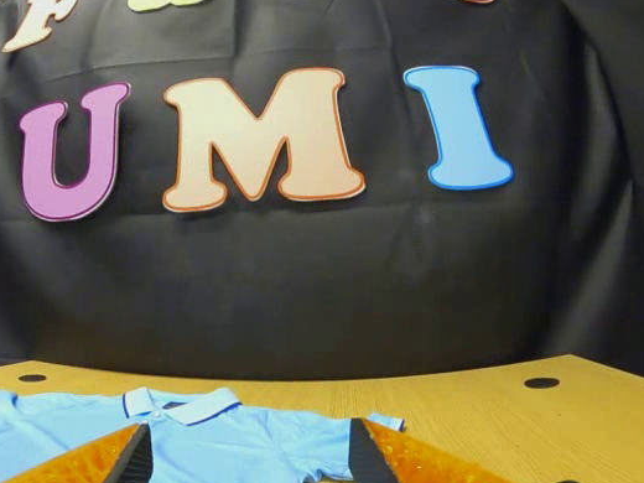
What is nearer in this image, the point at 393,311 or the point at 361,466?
the point at 361,466

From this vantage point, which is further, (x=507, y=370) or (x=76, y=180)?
(x=76, y=180)

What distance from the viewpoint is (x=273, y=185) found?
0.702 metres

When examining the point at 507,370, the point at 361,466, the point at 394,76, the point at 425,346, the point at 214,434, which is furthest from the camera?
the point at 394,76

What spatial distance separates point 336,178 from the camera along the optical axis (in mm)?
710

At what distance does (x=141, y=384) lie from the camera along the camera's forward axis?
0.581 meters

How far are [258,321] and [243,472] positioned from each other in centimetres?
38.7

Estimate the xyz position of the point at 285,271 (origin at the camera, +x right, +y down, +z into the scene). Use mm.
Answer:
(-62, 60, 681)

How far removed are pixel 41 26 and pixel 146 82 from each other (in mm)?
477

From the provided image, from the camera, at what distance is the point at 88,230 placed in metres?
0.667

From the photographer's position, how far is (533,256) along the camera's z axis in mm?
687

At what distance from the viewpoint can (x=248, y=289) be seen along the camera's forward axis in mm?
676

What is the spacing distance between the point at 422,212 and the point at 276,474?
0.547 m

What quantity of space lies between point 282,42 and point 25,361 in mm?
975

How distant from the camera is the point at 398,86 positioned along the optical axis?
0.750 meters

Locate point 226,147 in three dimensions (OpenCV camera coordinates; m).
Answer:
(-0.174, -0.200, 0.705)

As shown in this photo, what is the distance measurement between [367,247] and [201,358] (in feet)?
1.226

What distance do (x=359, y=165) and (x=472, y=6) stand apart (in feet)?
2.034

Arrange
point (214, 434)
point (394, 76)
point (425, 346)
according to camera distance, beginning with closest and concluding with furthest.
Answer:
1. point (214, 434)
2. point (425, 346)
3. point (394, 76)

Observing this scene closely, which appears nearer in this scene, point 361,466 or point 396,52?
point 361,466

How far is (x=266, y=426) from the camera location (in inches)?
16.53

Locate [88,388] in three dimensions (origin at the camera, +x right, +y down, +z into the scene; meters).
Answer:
(-0.371, 0.274, 0.520)

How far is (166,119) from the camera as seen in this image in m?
0.703
